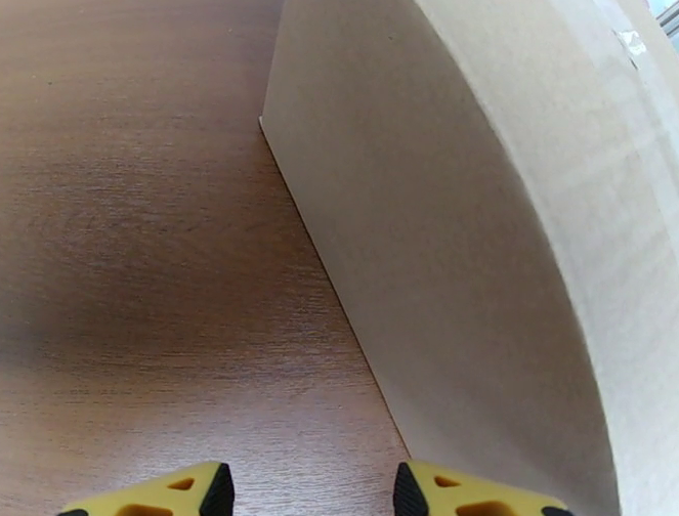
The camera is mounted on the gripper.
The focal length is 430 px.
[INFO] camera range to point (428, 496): 7.2 cm
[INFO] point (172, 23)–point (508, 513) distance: 29.6 cm
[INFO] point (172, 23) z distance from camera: 23.3 cm
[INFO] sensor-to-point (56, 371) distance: 18.0 cm
